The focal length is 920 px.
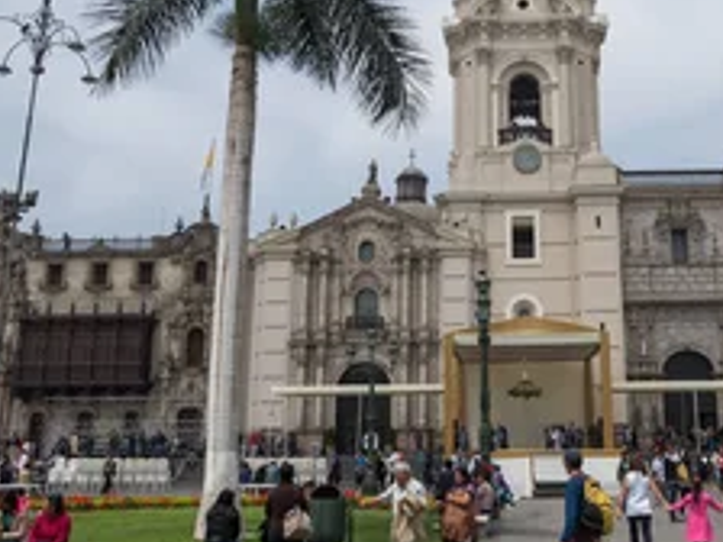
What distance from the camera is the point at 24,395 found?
145ft

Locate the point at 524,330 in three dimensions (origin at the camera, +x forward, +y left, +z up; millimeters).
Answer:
(28066, -5107, -1833)

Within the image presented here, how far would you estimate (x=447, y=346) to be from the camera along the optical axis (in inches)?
1124

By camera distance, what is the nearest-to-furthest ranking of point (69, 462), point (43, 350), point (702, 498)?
point (702, 498) → point (69, 462) → point (43, 350)

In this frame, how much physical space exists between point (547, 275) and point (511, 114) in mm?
7473

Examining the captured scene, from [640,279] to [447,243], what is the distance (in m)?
7.86

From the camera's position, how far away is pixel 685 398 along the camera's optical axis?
33.0 m

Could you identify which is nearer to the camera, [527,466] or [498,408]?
[527,466]

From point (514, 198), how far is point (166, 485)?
16980 millimetres

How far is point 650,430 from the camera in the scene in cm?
3235

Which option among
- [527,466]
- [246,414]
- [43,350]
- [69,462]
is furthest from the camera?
[43,350]

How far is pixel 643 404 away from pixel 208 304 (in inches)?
791

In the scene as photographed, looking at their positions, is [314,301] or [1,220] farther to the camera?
[1,220]

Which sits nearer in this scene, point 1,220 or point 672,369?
point 672,369

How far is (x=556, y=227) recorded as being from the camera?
120ft

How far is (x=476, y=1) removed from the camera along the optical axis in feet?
129

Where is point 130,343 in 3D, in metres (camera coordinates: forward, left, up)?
(43.28, 9.87, -3.14)

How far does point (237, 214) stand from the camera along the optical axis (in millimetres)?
13890

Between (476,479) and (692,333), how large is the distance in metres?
21.8

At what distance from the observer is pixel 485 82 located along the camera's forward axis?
38556 mm

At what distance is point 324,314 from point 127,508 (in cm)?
1647

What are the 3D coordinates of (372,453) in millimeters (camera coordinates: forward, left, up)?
(27223, -475, -5253)

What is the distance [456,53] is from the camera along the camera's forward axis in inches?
1548
